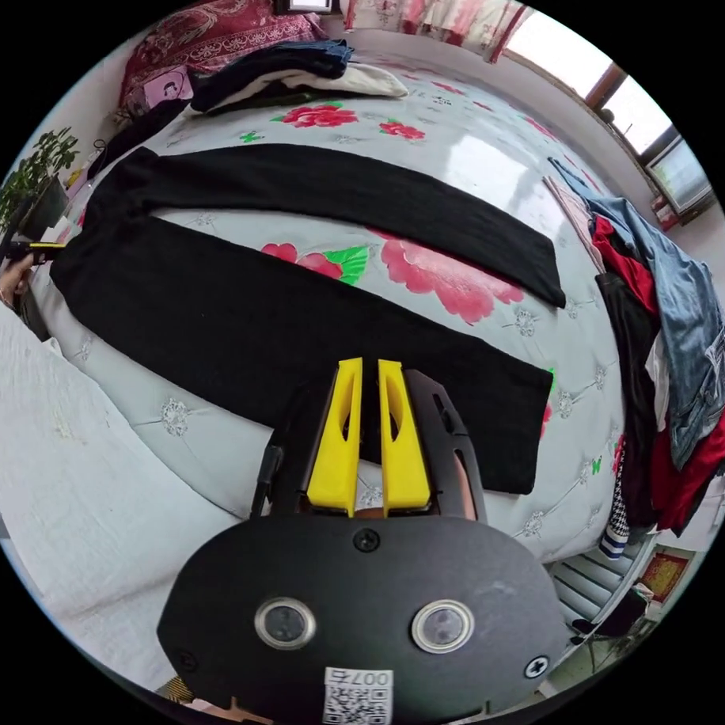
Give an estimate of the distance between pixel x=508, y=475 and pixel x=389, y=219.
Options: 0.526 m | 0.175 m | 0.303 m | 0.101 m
0.303 m
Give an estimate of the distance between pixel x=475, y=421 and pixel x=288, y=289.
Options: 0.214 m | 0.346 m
0.214 m
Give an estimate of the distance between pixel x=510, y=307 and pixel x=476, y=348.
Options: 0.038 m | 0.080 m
0.080 m
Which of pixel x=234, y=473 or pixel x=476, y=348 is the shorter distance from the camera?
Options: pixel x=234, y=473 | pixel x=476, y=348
pixel x=234, y=473
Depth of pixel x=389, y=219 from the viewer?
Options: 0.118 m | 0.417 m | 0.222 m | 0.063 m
0.222 m
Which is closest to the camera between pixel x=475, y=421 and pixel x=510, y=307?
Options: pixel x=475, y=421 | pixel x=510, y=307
pixel x=475, y=421
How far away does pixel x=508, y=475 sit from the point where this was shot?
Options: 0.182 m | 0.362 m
0.182 m
